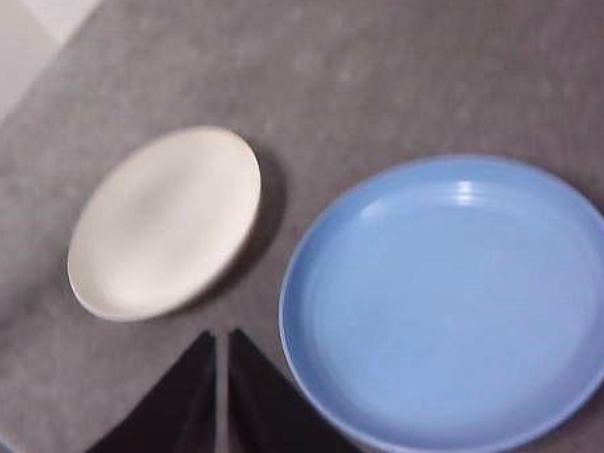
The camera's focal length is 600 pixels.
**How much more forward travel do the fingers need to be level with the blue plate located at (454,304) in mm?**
220

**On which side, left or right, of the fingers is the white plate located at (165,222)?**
left

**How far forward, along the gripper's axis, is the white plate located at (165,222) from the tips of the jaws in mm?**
393

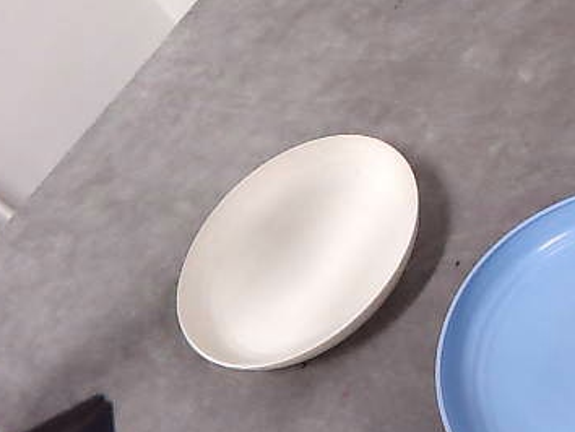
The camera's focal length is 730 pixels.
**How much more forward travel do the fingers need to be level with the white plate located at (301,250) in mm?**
390

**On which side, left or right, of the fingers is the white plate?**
left

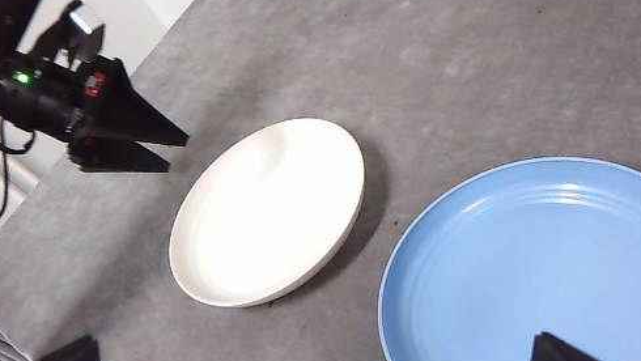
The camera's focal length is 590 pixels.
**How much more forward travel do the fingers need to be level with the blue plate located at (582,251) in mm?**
238

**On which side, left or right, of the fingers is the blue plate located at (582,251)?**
right

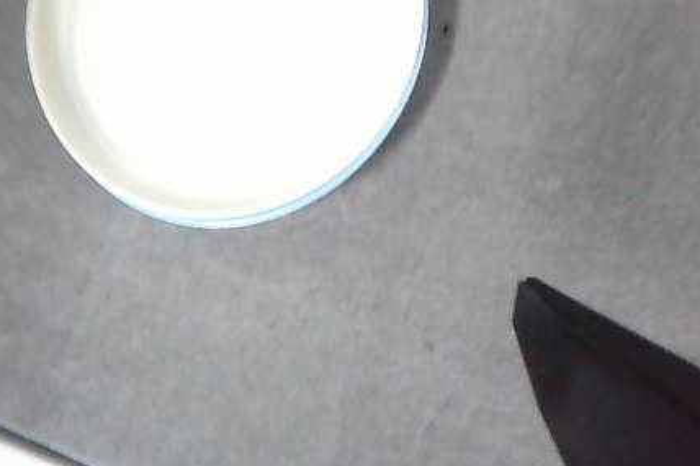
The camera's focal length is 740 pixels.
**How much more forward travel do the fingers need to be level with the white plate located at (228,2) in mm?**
284

